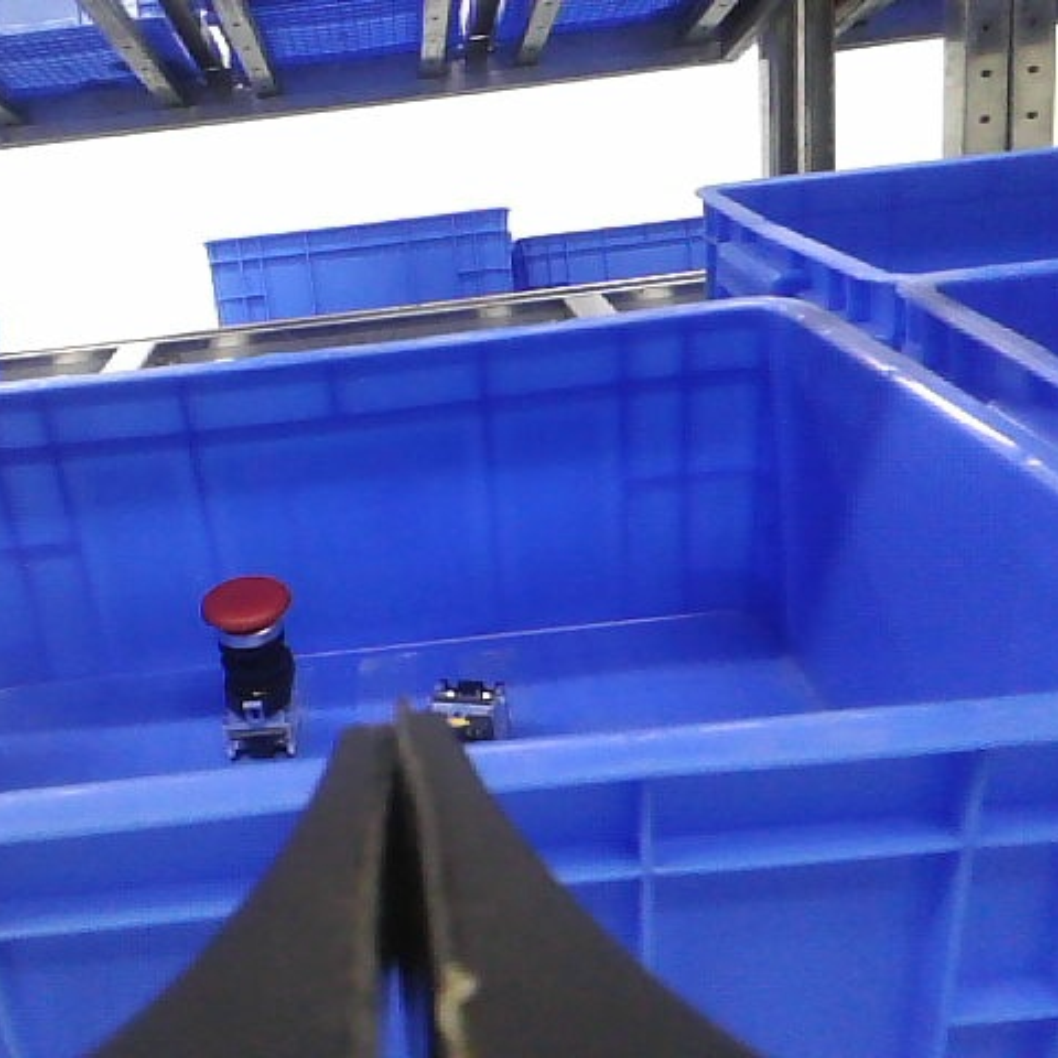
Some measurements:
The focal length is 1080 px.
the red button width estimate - 3.9 cm.
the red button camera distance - 46.2 cm.
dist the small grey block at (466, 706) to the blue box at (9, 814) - 26.0 cm.
